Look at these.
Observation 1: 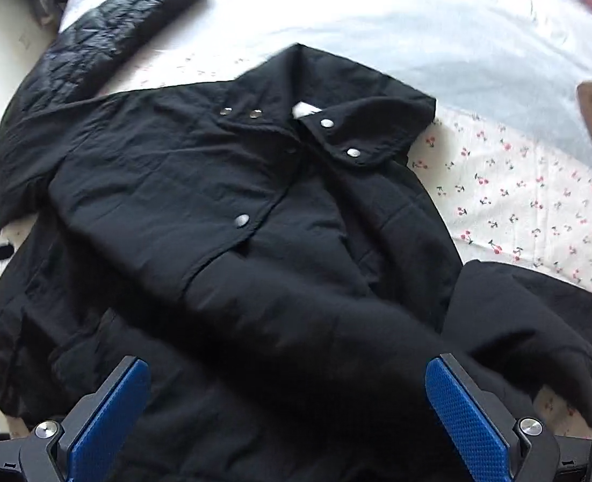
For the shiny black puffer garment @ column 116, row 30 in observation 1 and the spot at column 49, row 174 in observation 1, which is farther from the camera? The shiny black puffer garment @ column 116, row 30 in observation 1.
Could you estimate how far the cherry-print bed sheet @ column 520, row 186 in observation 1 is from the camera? 32.4 cm.
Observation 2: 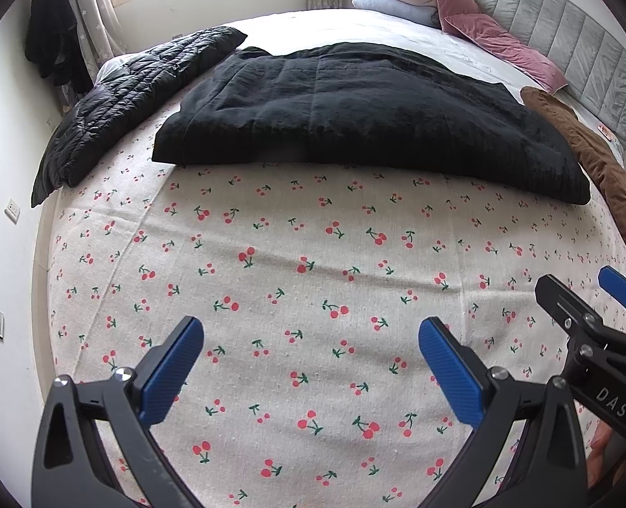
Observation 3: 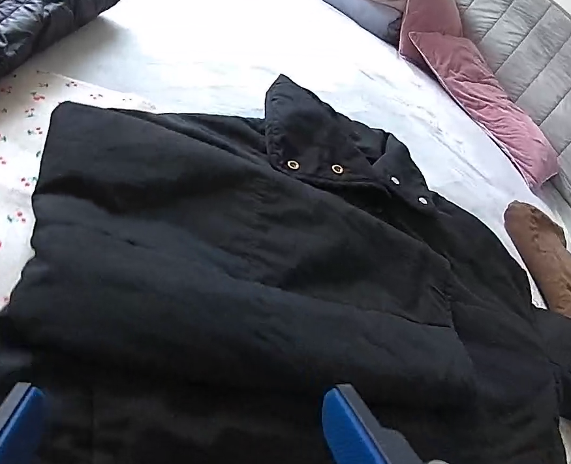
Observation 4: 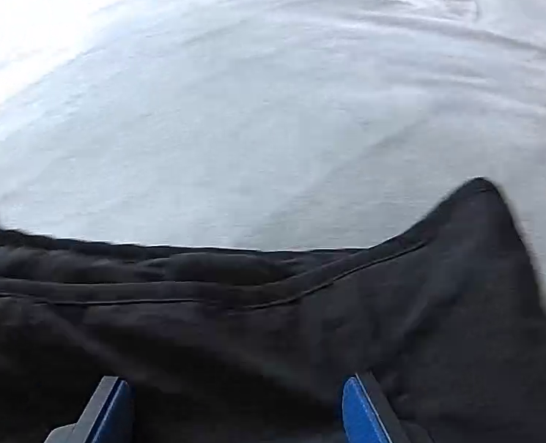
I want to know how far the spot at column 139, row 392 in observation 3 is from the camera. 17.5 cm.
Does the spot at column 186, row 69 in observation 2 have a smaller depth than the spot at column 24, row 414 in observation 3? No.
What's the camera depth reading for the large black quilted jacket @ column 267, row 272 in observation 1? 23.5 cm.
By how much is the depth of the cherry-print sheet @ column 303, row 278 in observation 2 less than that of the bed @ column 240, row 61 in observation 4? 11.3 cm.
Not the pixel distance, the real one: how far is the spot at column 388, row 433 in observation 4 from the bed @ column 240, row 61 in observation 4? 25.8 cm.
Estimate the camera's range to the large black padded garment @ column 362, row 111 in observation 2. 22.2 cm.
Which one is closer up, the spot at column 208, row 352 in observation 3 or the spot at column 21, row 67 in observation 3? The spot at column 208, row 352 in observation 3.
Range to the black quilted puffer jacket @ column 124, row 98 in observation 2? 25.6 cm.
